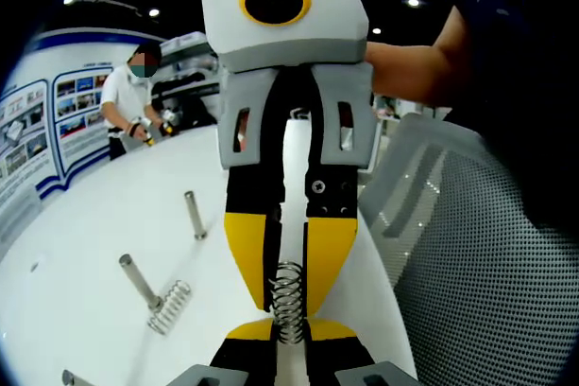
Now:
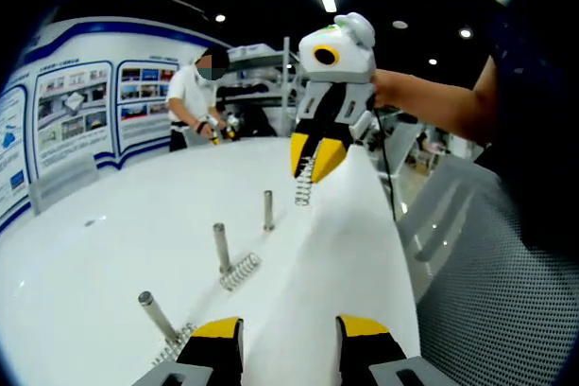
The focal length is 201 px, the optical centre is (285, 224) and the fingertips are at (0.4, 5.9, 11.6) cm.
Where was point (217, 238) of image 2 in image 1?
[128, 273]
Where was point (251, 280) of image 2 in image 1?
[184, 313]
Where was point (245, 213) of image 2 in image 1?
[174, 221]
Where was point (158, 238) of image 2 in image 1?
[90, 275]
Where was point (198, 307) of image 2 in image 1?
[134, 367]
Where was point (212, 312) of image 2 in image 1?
[152, 367]
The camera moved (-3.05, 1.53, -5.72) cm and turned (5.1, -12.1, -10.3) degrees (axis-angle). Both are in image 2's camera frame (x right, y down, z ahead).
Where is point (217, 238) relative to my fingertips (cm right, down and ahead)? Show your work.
Match in image 1: (128, 273)
Lens distortion: too large to triangulate
Estimated depth: about 18.9 cm
Right of the camera: about -6.7 cm
Down from the camera: about 1.4 cm
From the fingertips = (right, down, depth) - fingertips = (-6.7, 1.4, 18.9) - (0.4, 5.9, 11.6) = (-7.1, -4.5, 7.3) cm
Between the fingers? no
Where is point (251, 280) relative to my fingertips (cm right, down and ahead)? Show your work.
Match in image 1: (184, 313)
Lens distortion: too large to triangulate
Estimated depth: about 20.6 cm
Right of the camera: about -3.7 cm
Down from the camera: about 6.0 cm
From the fingertips = (right, down, depth) - fingertips = (-3.7, 6.0, 20.6) - (0.4, 5.9, 11.6) = (-4.1, 0.1, 9.0) cm
Between the fingers? no
